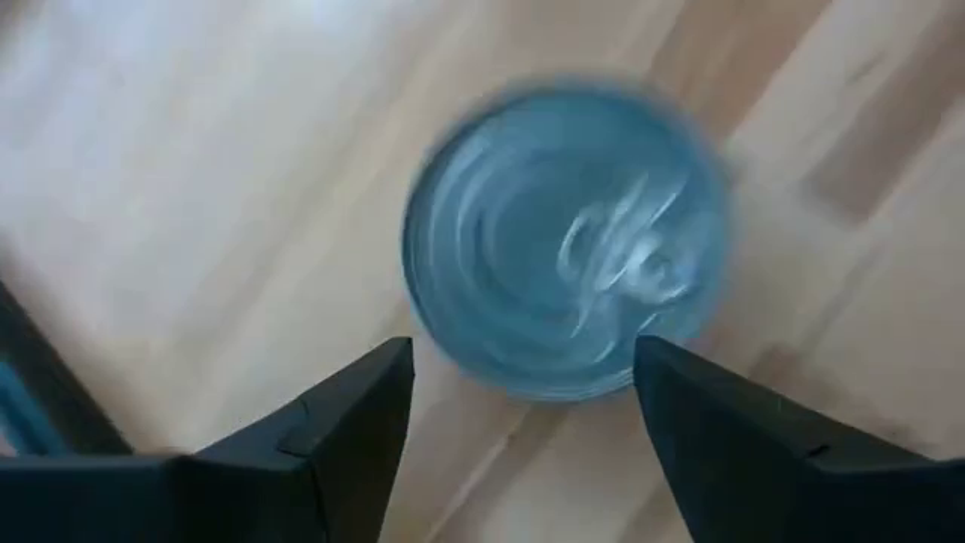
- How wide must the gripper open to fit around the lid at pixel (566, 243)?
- about 8.6 centimetres
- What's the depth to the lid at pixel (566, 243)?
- about 13.2 centimetres
